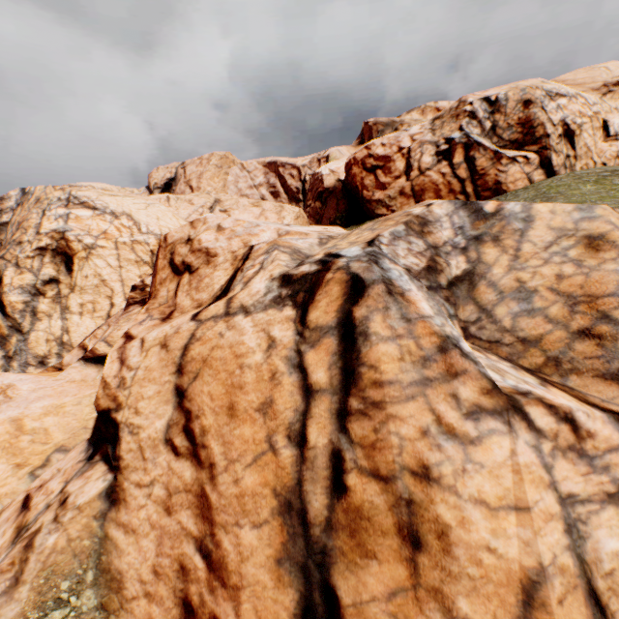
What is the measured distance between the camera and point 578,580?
3406 millimetres

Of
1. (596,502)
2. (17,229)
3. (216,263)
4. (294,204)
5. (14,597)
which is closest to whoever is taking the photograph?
(596,502)

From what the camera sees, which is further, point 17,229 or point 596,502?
point 17,229

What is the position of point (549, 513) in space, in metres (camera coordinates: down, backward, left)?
(2.36, -3.59, -2.79)

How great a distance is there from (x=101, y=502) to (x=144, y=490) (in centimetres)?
86

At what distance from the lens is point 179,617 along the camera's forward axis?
16.6 feet

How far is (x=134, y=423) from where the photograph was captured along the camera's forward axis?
6.18 m

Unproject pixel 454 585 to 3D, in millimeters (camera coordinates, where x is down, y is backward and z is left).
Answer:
(3177, -3561, -1663)

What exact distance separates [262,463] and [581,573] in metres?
4.09

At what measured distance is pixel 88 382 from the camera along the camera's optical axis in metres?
9.80

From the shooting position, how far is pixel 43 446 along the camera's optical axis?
8172 millimetres

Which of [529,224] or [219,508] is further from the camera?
[529,224]

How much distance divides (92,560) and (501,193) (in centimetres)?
4762

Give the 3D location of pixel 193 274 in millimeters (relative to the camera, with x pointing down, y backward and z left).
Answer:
(-961, -8422, 3145)

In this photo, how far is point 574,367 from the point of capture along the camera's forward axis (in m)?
4.47

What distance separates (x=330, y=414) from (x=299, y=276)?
2.56 metres

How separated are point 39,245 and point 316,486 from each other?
73.1 ft

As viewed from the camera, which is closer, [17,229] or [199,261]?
[199,261]

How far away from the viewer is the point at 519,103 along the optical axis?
3869cm

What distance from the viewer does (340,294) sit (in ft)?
17.1

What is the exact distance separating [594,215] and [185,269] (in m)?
9.20

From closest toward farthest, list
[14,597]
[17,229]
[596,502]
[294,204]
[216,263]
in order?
[596,502] → [14,597] → [216,263] → [17,229] → [294,204]

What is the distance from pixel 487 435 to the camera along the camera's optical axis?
391cm
